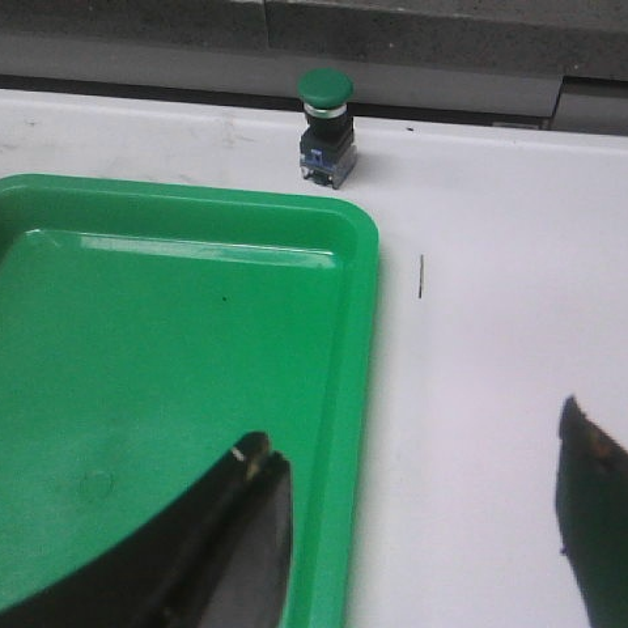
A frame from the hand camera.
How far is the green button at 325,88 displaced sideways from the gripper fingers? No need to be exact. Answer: 6 cm to the left, roughly.
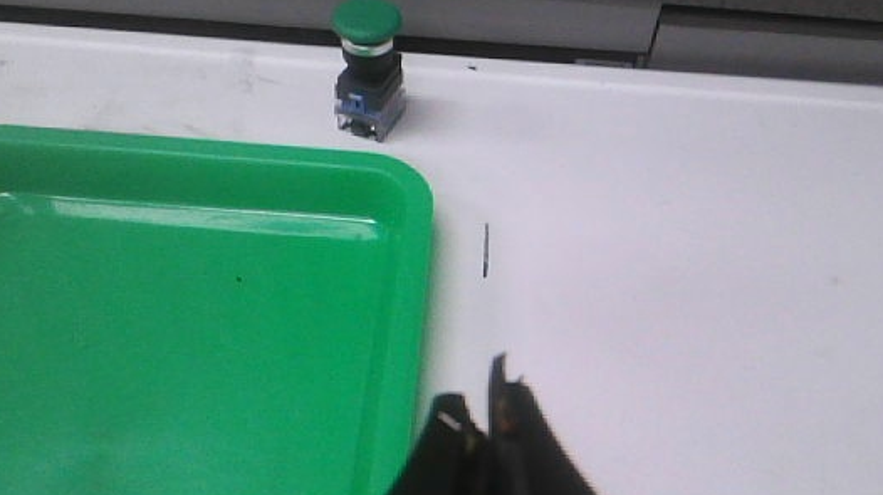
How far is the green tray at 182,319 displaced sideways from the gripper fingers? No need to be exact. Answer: 14 cm to the left, roughly.
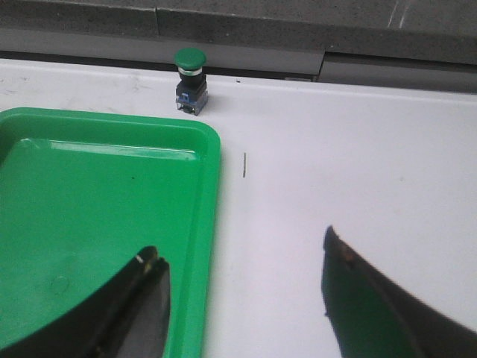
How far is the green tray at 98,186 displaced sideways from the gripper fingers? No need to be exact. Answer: 15 cm to the left, roughly.
